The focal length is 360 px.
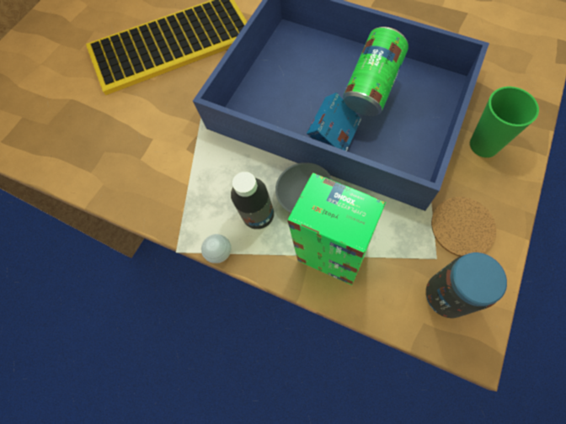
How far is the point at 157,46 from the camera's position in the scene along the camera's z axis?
2.381 feet

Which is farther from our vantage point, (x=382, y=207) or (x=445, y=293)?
(x=445, y=293)

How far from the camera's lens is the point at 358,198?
1.281 ft

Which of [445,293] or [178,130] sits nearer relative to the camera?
[445,293]

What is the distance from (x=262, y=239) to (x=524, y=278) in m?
1.192

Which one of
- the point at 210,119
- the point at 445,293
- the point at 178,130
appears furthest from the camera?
the point at 178,130

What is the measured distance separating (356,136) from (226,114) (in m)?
0.218

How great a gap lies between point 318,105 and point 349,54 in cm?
13.4

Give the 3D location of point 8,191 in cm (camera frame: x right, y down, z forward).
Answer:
(-64.2, -4.9, 92.4)

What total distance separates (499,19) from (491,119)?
346 millimetres

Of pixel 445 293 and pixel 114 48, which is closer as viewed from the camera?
pixel 445 293

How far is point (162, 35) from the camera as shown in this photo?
2.400 ft

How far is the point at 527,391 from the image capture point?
44.94 inches

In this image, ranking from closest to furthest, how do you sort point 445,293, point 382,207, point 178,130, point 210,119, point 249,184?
point 382,207
point 445,293
point 249,184
point 210,119
point 178,130

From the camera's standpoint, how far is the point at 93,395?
1.297 metres

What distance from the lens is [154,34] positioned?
2.411 ft

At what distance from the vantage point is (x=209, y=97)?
2.000ft

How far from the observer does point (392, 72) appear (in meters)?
0.543

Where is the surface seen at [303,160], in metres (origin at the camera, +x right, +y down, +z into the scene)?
(0.034, -0.085, 0.593)

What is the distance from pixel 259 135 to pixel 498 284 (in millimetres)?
400

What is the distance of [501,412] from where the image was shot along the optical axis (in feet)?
3.703

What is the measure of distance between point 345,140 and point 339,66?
187 mm

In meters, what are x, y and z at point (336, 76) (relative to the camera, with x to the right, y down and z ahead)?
(0.100, -0.254, 0.672)
